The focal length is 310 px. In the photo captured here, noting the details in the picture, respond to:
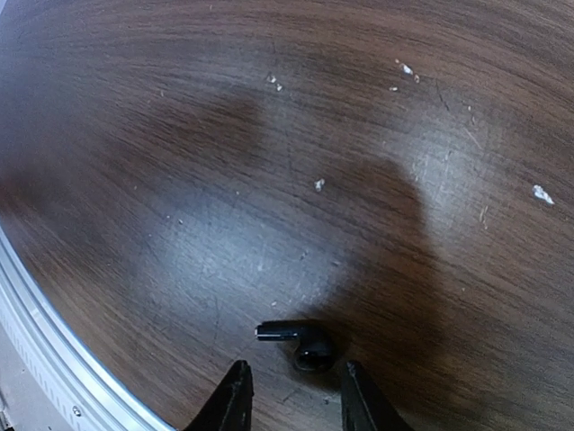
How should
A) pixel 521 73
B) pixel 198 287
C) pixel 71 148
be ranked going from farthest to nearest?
pixel 71 148 → pixel 198 287 → pixel 521 73

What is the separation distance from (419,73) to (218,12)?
0.092m

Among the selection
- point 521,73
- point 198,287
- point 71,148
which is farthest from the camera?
point 71,148

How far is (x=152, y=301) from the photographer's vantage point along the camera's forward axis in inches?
5.21

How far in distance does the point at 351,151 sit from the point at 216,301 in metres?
0.078

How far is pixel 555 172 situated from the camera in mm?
72

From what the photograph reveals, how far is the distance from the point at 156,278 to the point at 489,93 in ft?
0.502

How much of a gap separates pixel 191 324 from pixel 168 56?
0.124 meters

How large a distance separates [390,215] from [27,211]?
26.4 centimetres

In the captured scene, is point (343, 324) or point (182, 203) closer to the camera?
point (343, 324)

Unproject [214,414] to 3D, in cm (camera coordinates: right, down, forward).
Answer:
(-1.8, 4.8, 6.2)

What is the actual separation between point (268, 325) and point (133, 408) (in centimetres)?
12.5

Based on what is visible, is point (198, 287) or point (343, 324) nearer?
point (343, 324)

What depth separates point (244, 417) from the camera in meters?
0.079

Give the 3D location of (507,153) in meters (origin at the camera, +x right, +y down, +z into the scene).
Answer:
(0.070, -0.020, 0.078)

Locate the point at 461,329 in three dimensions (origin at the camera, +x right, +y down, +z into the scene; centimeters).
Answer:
(5.8, 3.8, 8.5)

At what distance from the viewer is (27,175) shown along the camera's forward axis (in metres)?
0.187

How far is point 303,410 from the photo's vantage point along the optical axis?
0.106 meters

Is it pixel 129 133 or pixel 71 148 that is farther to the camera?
pixel 71 148

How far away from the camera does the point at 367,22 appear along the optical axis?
0.302 ft

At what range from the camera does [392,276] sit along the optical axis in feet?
0.307

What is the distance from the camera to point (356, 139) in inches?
3.78

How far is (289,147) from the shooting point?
0.105 m
